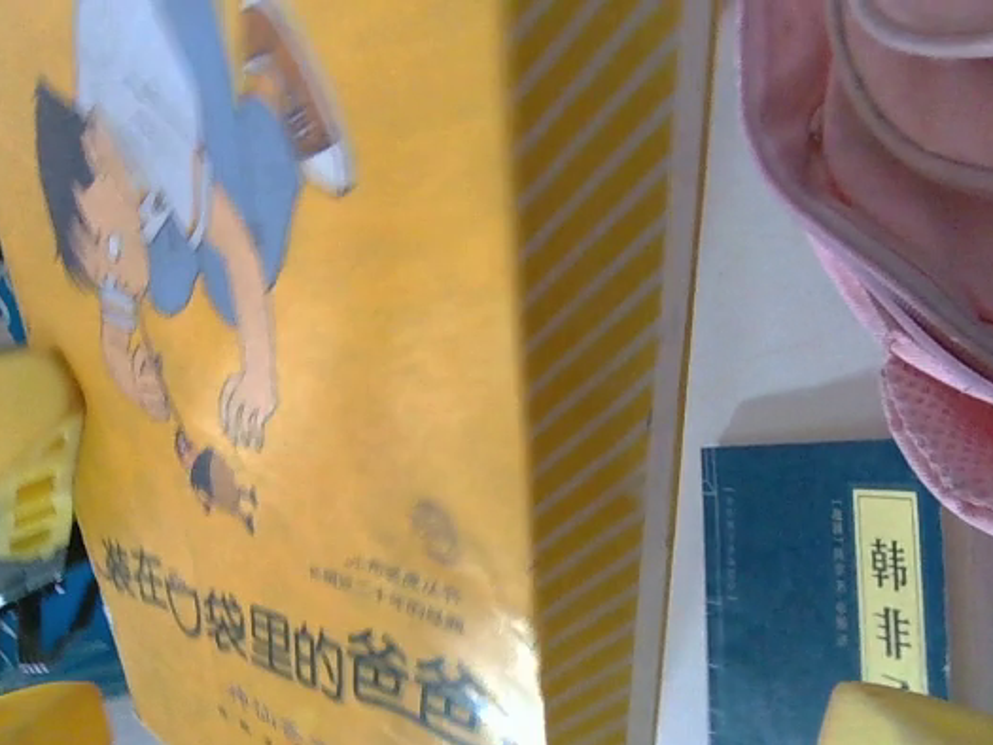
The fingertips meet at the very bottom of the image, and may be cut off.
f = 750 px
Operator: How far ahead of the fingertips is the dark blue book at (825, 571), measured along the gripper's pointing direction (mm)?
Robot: 153
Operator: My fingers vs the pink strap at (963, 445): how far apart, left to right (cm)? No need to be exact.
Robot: right 12
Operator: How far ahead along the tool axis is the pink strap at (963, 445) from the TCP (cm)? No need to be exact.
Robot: 9
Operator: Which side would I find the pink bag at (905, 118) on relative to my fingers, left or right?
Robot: right
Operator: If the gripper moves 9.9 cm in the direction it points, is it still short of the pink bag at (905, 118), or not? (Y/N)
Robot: Y
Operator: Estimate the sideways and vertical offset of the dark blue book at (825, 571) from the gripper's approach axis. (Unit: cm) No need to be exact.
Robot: right 13, then down 9
